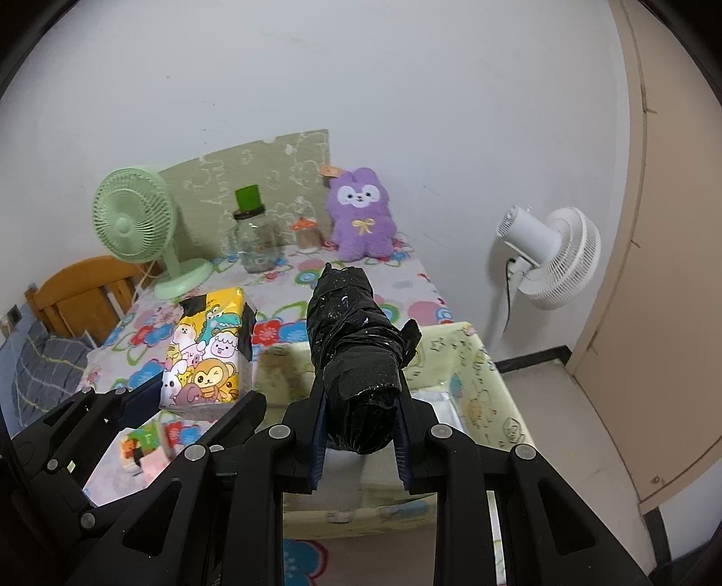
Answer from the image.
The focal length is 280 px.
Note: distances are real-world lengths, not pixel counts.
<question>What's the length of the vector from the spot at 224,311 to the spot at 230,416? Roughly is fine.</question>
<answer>0.06 meters</answer>
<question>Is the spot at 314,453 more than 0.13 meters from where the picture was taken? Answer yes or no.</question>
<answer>No</answer>
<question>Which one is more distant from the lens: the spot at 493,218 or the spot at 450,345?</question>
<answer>The spot at 493,218</answer>
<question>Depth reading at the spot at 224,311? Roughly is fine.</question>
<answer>0.14 meters</answer>
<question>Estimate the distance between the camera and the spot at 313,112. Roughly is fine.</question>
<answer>0.51 meters</answer>
